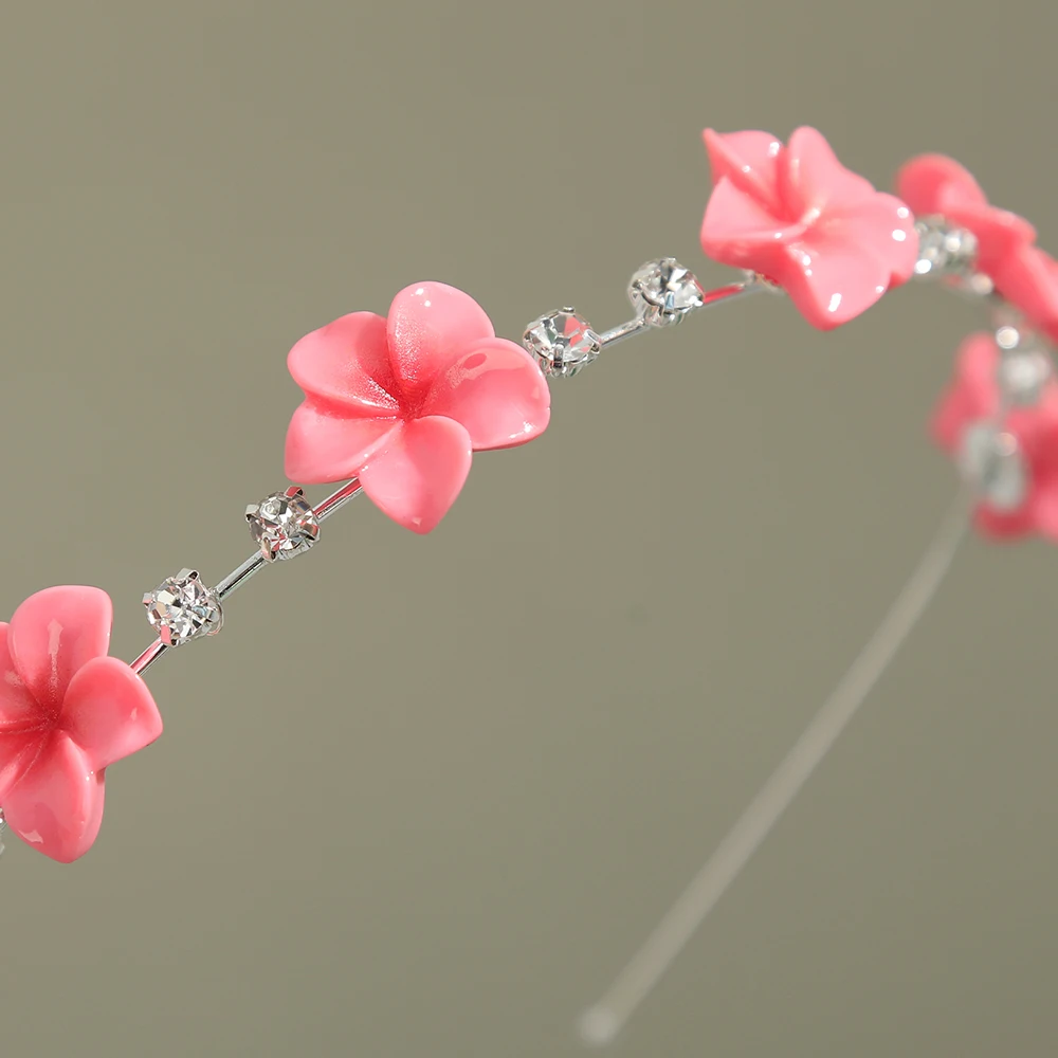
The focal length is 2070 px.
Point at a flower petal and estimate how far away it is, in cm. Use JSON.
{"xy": [850, 261], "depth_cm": 15.3}
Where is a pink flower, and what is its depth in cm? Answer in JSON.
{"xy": [411, 401], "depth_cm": 14.7}
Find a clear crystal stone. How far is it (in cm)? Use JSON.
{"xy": [995, 466], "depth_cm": 22.0}
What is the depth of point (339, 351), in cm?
14.7
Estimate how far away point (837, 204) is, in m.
0.16
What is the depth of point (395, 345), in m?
0.14
